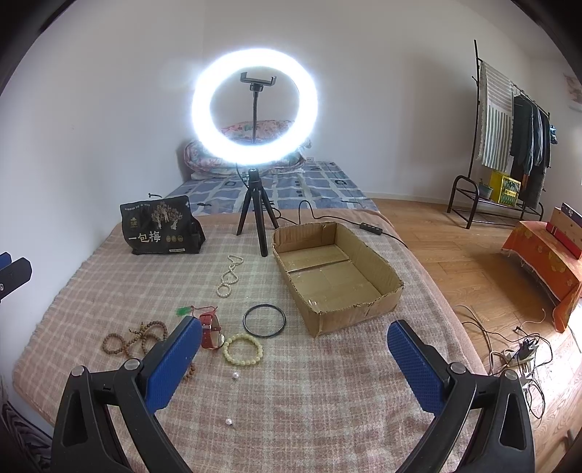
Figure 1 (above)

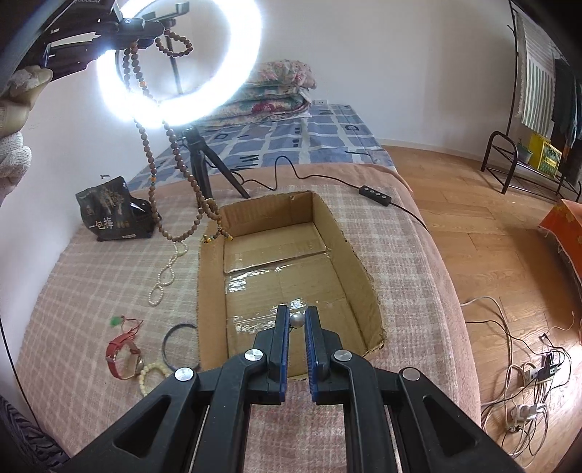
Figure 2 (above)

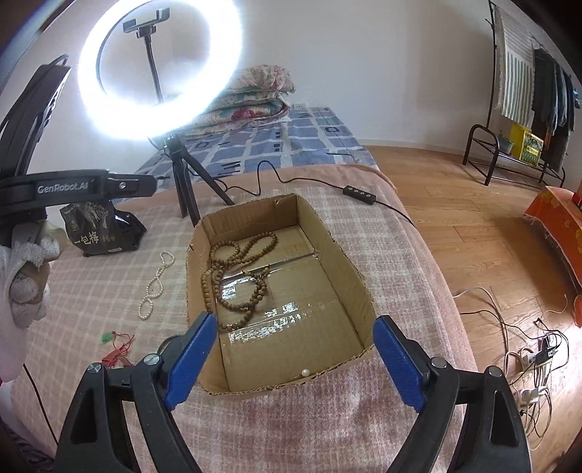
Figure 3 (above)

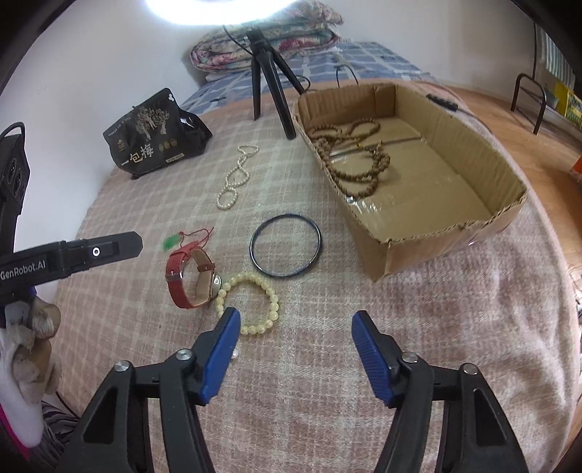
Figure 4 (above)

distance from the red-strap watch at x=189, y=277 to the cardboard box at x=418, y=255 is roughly 9 inches
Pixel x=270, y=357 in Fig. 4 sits 6 inches from the camera.
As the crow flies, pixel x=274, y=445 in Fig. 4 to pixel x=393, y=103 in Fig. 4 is 17 inches.
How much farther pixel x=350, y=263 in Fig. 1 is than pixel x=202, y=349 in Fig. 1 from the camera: 7 inches.
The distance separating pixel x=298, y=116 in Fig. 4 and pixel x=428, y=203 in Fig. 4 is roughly 7 inches.
